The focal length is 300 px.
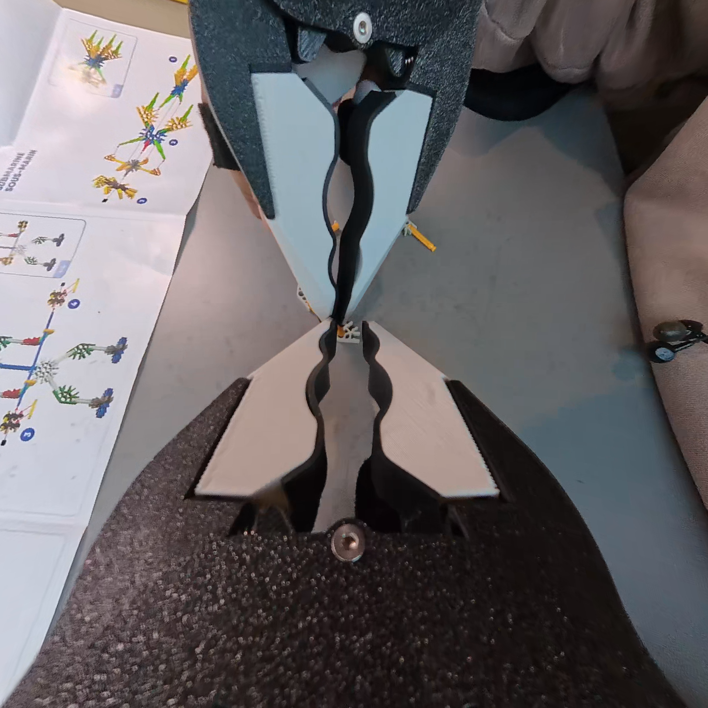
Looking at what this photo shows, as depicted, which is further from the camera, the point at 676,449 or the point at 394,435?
the point at 676,449

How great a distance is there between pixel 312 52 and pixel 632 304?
0.771 feet

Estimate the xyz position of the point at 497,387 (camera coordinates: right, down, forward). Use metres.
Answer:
(0.085, 0.020, 0.176)

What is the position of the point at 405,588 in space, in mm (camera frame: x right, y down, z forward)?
(8, 37, 47)

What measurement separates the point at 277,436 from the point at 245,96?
9.9 centimetres

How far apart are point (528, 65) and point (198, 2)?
29.9 centimetres

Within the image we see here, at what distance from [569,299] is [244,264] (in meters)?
0.218

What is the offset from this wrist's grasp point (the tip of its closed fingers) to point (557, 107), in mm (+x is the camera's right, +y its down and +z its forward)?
(181, -204, 111)

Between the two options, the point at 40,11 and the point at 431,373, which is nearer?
the point at 431,373

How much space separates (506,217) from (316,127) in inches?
6.94

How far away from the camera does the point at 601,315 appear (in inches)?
7.69

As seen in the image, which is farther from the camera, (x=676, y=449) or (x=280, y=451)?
(x=676, y=449)

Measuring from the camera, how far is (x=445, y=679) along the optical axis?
3.8cm

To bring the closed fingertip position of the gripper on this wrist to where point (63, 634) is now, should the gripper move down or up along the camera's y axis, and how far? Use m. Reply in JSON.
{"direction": "down", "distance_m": 0.056}

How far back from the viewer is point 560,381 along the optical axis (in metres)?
0.179

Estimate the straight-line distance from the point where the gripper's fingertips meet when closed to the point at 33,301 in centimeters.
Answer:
19.9

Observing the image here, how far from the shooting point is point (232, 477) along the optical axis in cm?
6.7

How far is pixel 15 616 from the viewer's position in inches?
5.15

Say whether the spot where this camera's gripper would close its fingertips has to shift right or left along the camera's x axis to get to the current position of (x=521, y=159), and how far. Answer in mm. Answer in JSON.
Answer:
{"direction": "right", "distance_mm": 136}

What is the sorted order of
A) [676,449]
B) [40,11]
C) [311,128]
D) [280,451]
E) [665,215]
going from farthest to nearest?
[40,11] → [665,215] → [676,449] → [311,128] → [280,451]

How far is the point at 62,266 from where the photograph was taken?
0.627ft

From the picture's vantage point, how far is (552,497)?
0.064 meters

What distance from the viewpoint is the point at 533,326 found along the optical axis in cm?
19.1

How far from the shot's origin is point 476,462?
0.071 metres

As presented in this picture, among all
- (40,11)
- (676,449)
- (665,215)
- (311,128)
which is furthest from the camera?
(40,11)

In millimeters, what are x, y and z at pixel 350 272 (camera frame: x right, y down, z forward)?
(-1, -39, 141)

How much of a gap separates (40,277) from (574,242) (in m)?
0.360
